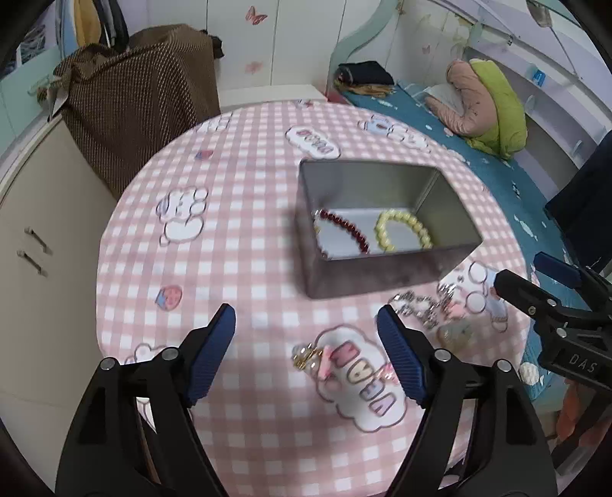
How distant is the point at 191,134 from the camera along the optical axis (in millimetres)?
312

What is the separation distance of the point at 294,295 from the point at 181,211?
15.1cm

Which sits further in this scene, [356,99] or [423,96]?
[423,96]

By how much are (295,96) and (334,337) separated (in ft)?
4.311

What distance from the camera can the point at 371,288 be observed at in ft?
0.615

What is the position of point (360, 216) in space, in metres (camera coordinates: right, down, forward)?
(0.057, -0.031, 0.242)

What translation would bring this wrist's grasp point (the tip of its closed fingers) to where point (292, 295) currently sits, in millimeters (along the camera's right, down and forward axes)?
(-11, 6, 60)

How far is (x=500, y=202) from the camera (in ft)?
2.563

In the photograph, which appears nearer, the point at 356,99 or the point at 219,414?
the point at 219,414

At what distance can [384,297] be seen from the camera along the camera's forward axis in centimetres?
19.6

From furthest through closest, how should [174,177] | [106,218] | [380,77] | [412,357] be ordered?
[380,77]
[106,218]
[174,177]
[412,357]

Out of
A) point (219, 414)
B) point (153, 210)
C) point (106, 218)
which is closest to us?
point (219, 414)

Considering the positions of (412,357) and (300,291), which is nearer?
(412,357)

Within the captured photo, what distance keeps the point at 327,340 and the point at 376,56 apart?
1.725 meters

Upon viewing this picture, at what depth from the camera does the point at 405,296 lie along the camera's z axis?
0.198m

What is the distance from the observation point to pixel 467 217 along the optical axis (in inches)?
6.78

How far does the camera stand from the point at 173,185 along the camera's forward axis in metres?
0.248

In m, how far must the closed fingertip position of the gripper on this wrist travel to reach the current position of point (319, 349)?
0.058

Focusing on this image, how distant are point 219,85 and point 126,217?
1.329m

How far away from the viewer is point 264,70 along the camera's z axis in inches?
44.01

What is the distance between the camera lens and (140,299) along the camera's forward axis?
16.8 centimetres

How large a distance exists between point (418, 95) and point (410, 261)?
1.658 metres

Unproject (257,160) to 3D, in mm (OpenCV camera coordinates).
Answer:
(-62, -108, 281)

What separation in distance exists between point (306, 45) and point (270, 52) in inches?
8.84

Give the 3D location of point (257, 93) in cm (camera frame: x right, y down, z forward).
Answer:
(-28.3, -87.5, 112.6)

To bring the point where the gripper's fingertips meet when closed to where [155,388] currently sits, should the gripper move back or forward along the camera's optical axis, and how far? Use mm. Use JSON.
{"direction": "back", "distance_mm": 81}

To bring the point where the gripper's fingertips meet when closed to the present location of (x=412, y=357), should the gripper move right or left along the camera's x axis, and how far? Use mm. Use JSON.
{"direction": "right", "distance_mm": 37}
